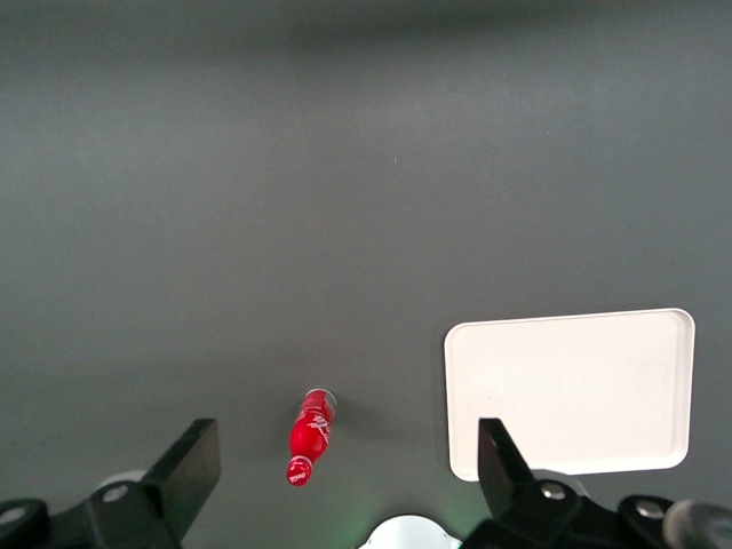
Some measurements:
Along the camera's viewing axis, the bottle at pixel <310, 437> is 569 mm out.
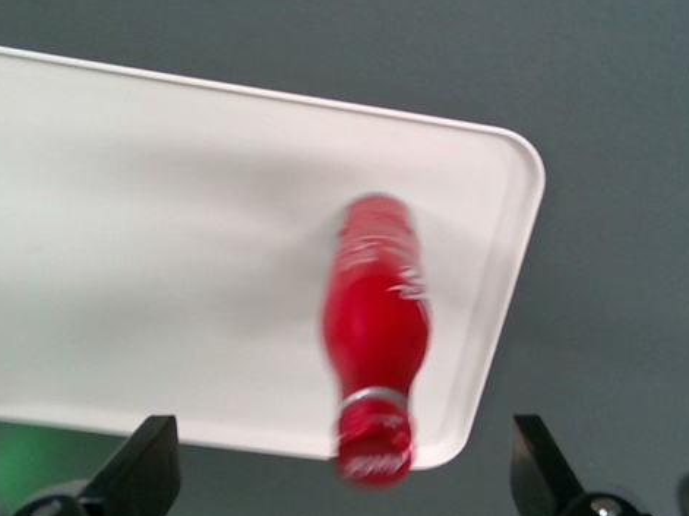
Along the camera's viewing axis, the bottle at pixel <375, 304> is 220 mm out.
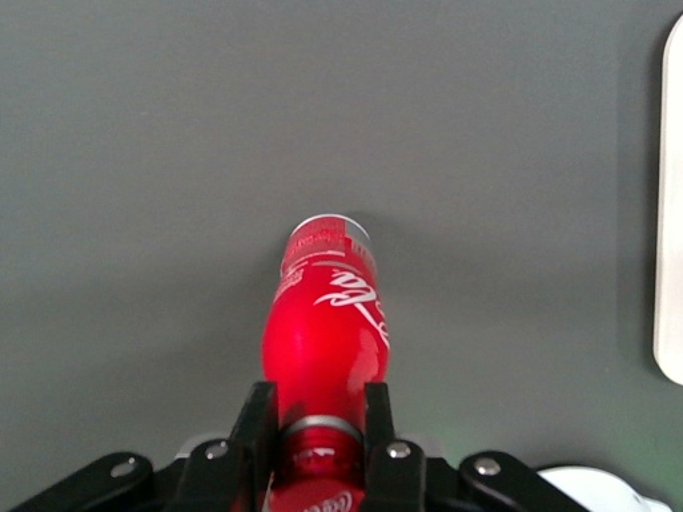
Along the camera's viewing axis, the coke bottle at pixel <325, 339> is 182 mm out.
